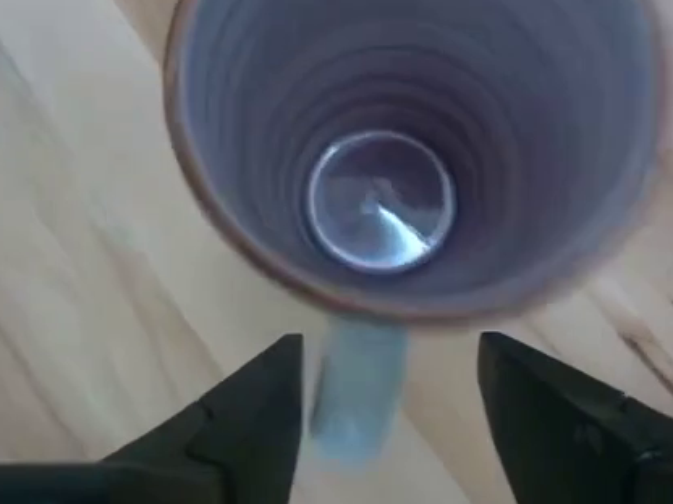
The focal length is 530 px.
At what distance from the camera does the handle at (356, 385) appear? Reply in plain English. Along the camera's viewing axis, the handle at (356, 385) is 0.177 m out.
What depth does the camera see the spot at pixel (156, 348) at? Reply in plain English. Along the camera's viewing axis, the spot at pixel (156, 348) is 0.183 m out.
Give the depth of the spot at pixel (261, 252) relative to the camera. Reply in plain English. From the look of it, the spot at pixel (261, 252) is 0.086 m from the camera.
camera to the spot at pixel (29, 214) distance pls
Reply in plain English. The distance from the camera to the spot at pixel (29, 214) is 0.190 m.
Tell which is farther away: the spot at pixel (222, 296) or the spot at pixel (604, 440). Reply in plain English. Of the two, the spot at pixel (222, 296) and the spot at pixel (604, 440), the farther is the spot at pixel (222, 296).
